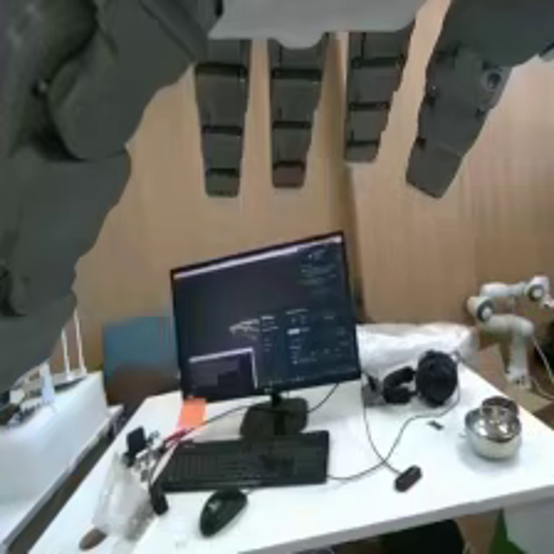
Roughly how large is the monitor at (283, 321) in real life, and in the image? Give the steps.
True size ≈ 52.9 cm
Edges: (177, 337), (351, 312)
Size in pixels = √((351 - 177)² + (337 - 312)²) = 176 px
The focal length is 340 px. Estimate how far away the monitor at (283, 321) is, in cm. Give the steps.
Distance from the camera = focal length · true size / size in pixels = 340 · 52.9 / 176 = 102.2 cm
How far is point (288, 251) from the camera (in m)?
1.01
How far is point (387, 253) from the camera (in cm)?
237.0
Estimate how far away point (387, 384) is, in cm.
101.1
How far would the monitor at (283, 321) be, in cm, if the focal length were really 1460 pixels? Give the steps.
Distance from the camera = focal length · true size / size in pixels = 1460 · 52.9 / 176 = 438.8 cm
